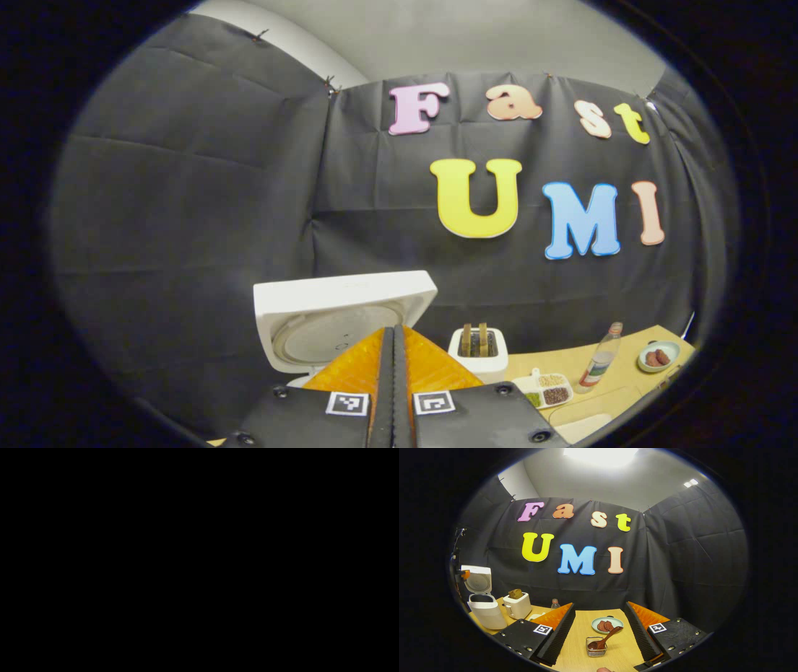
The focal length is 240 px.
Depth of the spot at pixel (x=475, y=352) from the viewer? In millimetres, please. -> 421
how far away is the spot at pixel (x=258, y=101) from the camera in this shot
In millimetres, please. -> 724
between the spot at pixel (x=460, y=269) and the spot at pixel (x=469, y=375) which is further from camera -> spot at pixel (x=460, y=269)
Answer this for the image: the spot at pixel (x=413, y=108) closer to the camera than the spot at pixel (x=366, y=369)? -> No.
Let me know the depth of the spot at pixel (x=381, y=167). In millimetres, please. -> 945
